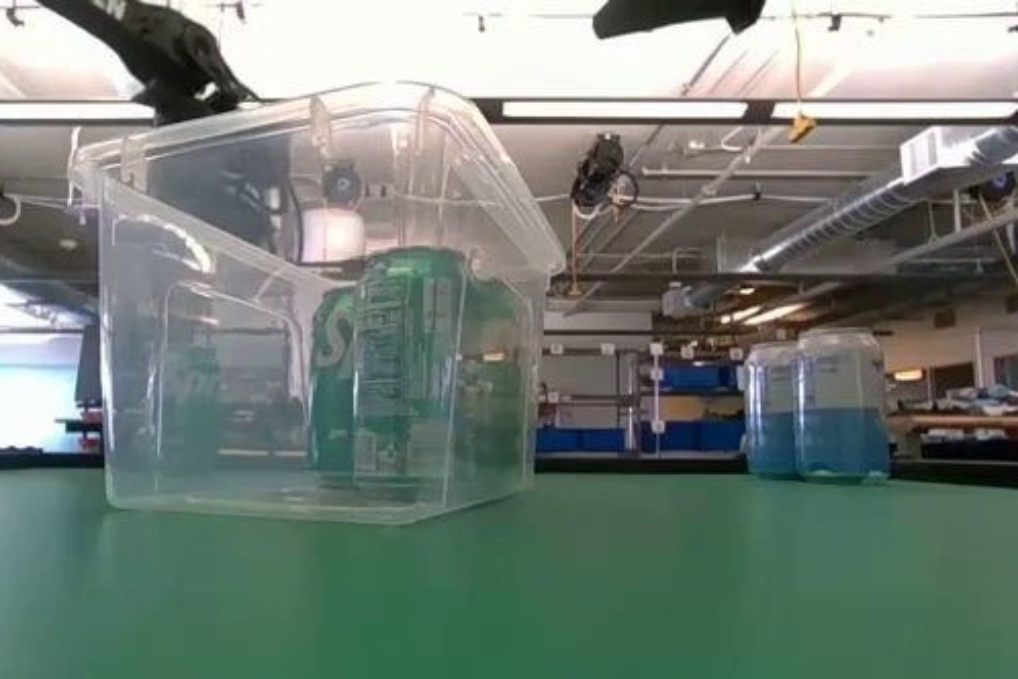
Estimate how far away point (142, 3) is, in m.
0.593
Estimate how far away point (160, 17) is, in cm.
59.6
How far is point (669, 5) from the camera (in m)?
0.355
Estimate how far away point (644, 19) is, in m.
0.366
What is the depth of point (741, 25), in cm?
41.3
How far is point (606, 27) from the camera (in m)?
0.375
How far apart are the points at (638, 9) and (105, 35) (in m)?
0.468
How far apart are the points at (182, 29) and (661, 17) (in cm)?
43.9
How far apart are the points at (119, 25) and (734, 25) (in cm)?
49.0
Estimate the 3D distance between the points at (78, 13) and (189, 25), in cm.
9.2
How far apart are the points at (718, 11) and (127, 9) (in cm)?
48.5
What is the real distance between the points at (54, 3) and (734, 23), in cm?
53.2
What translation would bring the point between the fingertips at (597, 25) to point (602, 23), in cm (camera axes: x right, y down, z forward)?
0.1, 0.2, -0.5
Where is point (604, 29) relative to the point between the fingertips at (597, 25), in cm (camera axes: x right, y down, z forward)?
0.2, 0.5, -0.5
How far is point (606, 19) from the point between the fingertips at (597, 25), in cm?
0.7
